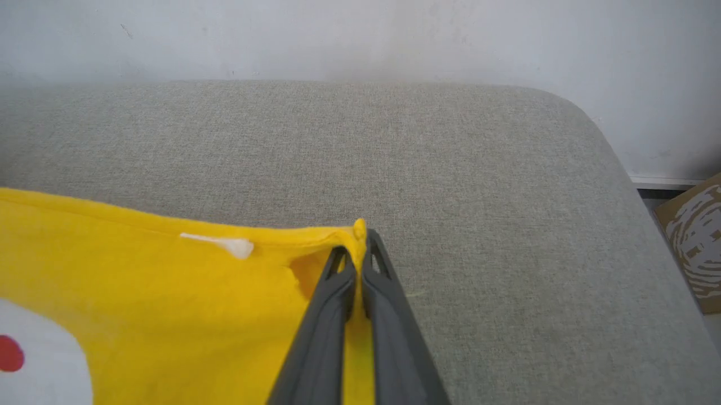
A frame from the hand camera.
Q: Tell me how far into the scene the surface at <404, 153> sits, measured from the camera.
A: 23.2 cm
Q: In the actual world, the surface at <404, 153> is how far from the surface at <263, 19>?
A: 26.3 cm
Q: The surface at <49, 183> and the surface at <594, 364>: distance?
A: 40.4 cm
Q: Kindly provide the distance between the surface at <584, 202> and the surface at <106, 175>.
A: 38.2 cm
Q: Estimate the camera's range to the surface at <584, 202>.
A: 22.0 cm
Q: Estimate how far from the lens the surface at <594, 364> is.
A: 15.9 cm
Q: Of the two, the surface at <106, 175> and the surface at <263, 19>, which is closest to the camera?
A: The surface at <106, 175>
